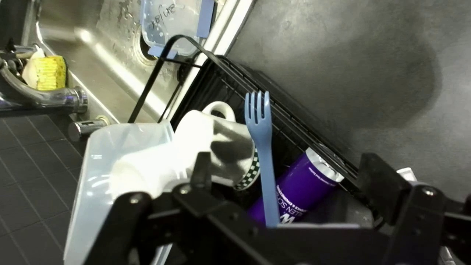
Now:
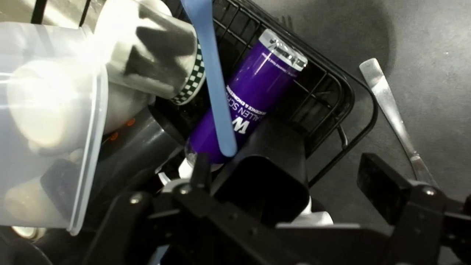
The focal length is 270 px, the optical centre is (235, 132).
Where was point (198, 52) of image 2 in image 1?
[255, 155]
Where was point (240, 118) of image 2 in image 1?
[287, 214]
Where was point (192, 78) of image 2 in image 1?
[249, 175]
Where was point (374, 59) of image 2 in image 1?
[410, 167]
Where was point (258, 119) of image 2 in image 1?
[301, 215]
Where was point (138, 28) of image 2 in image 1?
[212, 142]
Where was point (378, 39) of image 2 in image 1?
[413, 150]
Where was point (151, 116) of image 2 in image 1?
hidden
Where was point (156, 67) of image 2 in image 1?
[222, 168]
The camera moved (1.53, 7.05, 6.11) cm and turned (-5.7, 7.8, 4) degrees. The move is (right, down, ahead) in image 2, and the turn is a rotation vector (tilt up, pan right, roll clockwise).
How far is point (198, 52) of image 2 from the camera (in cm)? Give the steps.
In image 1: (255, 155)
Lens distortion: small
With the camera's turn undone = (255, 155) rotated by (5.7, -7.8, -4) degrees = (219, 128)
Disparity in y = 128 − 52 = 76 px
Pixels from centre = 128 − 132 = -4 px
Depth = (focal length × move down − pixels from centre × move ahead) ÷ disparity = (270 × 7.05 − (-4) × 6.11) ÷ 76 = (1903.5 − (-24.44)) ÷ 76 = 1927.94 ÷ 76 = 25.4 cm
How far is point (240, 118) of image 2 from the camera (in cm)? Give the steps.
In image 1: (287, 214)
Lens distortion: small
With the camera's turn undone = (287, 214) rotated by (5.7, -7.8, -4) degrees = (253, 182)
Disparity in y = 182 − 118 = 64 px
Pixels from centre = 182 − 132 = 50 px
Depth = (focal length × move down − pixels from centre × move ahead) ÷ disparity = (270 × 7.05 − 50 × 6.11) ÷ 64 = (1903.5 − 305.5) ÷ 64 = 1598 ÷ 64 = 25.0 cm
